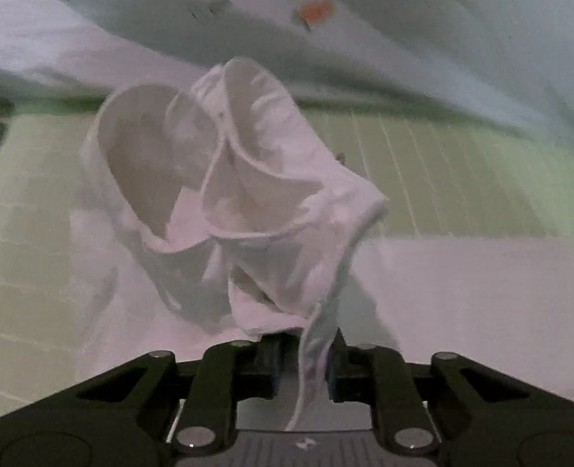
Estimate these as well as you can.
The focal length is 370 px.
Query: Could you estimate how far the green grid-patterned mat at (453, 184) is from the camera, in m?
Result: About 0.394 meters.
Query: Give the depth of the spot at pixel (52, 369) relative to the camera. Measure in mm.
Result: About 213 millimeters.
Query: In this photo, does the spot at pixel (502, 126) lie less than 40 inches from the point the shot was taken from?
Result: Yes.
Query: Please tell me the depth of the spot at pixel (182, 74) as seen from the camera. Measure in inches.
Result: About 16.5 inches.
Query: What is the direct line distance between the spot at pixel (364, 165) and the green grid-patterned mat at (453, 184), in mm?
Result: About 110 millimeters.
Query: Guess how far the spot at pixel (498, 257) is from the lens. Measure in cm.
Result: About 30.8 centimeters.
